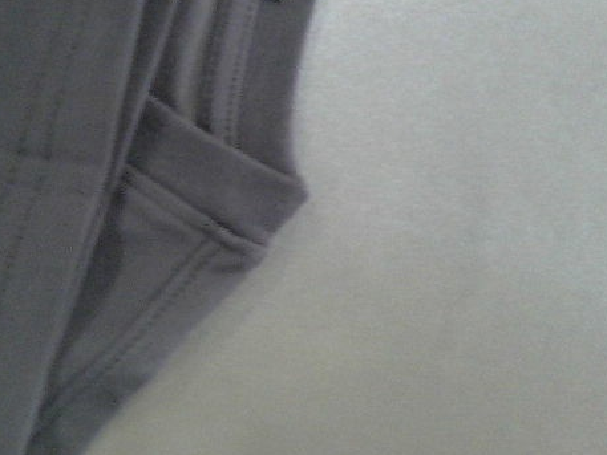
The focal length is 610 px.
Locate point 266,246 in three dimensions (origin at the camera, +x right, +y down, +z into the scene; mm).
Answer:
(-9, 5, 154)

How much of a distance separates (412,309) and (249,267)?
0.162 ft

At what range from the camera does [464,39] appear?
0.575 ft

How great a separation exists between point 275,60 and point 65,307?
0.079 metres

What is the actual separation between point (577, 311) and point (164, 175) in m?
0.129

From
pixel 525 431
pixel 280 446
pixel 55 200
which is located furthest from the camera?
pixel 525 431

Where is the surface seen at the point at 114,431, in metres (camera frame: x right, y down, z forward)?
(-0.046, 0.050, 0.146)

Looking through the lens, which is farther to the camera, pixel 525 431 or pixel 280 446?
pixel 525 431

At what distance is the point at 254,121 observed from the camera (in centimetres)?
15.3

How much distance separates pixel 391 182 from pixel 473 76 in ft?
0.128

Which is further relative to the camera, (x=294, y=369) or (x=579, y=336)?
(x=579, y=336)

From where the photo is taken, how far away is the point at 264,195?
0.151m

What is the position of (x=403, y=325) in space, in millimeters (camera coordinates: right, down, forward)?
(27, 27, 171)

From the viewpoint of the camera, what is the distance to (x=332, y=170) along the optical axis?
0.163 meters

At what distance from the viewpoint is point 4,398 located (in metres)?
0.133

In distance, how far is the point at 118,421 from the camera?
0.481 ft

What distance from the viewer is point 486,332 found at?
18.0 centimetres

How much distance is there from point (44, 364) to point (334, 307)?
0.241 feet

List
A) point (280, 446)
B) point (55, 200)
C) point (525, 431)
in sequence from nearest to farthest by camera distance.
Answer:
point (55, 200) < point (280, 446) < point (525, 431)

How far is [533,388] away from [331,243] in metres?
0.078

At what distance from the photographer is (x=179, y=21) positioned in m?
0.147

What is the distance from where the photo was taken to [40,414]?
13.9cm

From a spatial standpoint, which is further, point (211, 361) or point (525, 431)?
point (525, 431)
